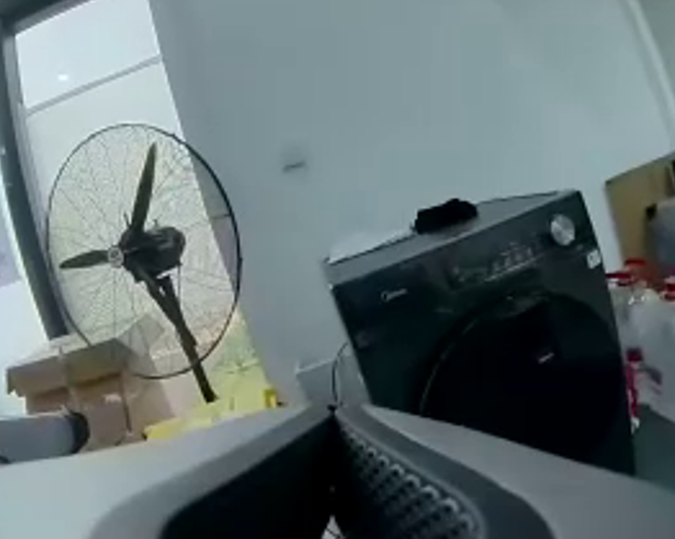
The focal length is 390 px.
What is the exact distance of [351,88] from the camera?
4.731 feet

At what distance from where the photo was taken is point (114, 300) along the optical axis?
1.193 metres

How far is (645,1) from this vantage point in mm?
1672

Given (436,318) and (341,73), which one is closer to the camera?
(436,318)

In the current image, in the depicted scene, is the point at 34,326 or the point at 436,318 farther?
the point at 34,326

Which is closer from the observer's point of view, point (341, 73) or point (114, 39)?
point (341, 73)

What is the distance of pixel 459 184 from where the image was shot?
1530 mm

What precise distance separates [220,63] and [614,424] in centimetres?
175.5

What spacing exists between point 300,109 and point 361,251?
0.733 m

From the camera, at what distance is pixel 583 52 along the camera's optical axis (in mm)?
1521

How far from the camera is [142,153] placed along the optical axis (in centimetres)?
103.6

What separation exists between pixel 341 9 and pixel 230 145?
739 millimetres

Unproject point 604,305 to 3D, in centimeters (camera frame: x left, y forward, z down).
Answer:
(-60.7, 79.4, 9.5)

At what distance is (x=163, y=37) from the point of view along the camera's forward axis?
4.389 feet

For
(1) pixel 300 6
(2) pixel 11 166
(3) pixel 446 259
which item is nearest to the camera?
(3) pixel 446 259

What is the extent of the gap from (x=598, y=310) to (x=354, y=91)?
1.166 meters

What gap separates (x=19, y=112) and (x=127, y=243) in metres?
1.315

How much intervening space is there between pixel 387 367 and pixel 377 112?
108.6 centimetres

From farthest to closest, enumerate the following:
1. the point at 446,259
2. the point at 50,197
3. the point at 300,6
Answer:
the point at 300,6
the point at 50,197
the point at 446,259

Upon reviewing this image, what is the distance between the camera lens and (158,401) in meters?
1.534

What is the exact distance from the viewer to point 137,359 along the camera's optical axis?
118.0 cm

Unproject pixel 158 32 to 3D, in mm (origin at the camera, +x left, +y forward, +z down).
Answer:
(742, 1333, -954)

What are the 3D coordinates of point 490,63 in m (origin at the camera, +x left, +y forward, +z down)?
(-0.674, 1.483, -0.886)
